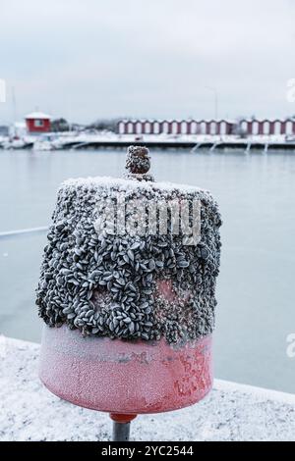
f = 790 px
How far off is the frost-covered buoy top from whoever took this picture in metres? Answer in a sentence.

The depth is 1.77m.

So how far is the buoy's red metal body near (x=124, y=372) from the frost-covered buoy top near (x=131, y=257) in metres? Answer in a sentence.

The distance is about 0.27m.

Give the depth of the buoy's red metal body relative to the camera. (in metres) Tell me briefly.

1.80m from the camera.

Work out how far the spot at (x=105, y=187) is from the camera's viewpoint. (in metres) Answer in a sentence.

The spot at (x=105, y=187) sits about 1.81m away.

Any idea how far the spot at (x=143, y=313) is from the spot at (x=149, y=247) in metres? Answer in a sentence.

The distance is about 0.15m.

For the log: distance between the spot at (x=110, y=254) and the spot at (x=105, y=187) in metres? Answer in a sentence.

I'd say 0.16m.

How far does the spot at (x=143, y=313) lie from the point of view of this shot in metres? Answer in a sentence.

The camera is 1.79m from the spot at (x=143, y=313).

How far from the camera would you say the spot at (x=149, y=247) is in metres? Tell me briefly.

Estimated at 1.79m.

